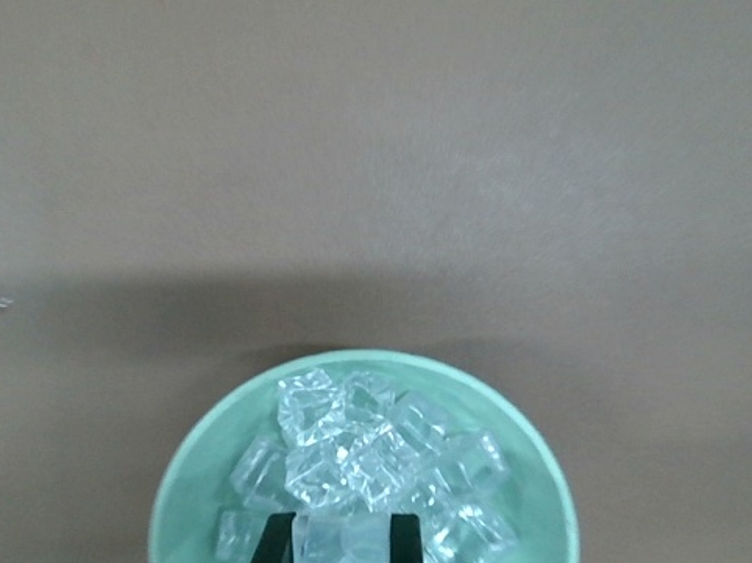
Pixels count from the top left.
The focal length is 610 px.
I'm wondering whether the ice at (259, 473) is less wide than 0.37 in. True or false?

false

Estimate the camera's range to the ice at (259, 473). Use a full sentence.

Along the camera's viewing axis, the ice at (259, 473) is 8.3 in out.

